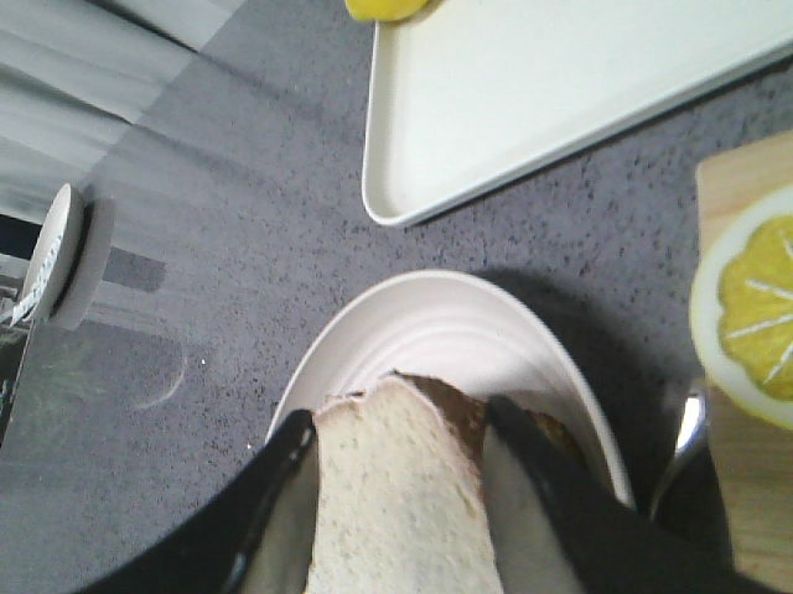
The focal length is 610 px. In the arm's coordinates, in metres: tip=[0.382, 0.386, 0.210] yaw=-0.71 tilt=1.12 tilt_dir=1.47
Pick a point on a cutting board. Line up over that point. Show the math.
Cutting board: at (752, 451)
Going straight down, the gripper lands at: (646, 489)
Error right in the image ≈ 0.032 m
Error up in the image ≈ 0.003 m
Image right, in the arm's axes = (cos(yaw), sin(yaw)) = (cos(-0.71), sin(-0.71)) = (0.758, -0.652)
Image up, in the arm's axes = (-sin(yaw), cos(yaw)) = (0.652, 0.758)
Move = error right × image right + error up × image up = 0.032 × (0.758, -0.652) + 0.003 × (0.652, 0.758) = (0.026, -0.019) m
New position = tip + move = (0.382, 0.386) + (0.026, -0.019) = (0.408, 0.367) m
Distance to move = √(0.026² + (-0.019)²) = 0.032 m
Lined up before the move (within 0.02 m)? 0.032 ≥ 0.02, so no
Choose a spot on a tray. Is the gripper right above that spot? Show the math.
Tray: at (491, 89)
Going straight down, the gripper lands at: (646, 489)
Error right in the image ≈ -0.038 m
Error up in the image ≈ 0.173 m
Image right, in the arm's axes = (cos(yaw), sin(yaw)) = (cos(-0.71), sin(-0.71)) = (0.758, -0.652)
Image up, in the arm's axes = (-sin(yaw), cos(yaw)) = (0.652, 0.758)
Move = error right × image right + error up × image up = -0.038 × (0.758, -0.652) + 0.173 × (0.652, 0.758) = (0.084, 0.156) m
New position = tip + move = (0.382, 0.386) + (0.084, 0.156) = (0.466, 0.542) m
Distance to move = √(0.084² + 0.156²) = 0.177 m
Lined up (within 0.02 m)? 0.177 ≥ 0.02, so no
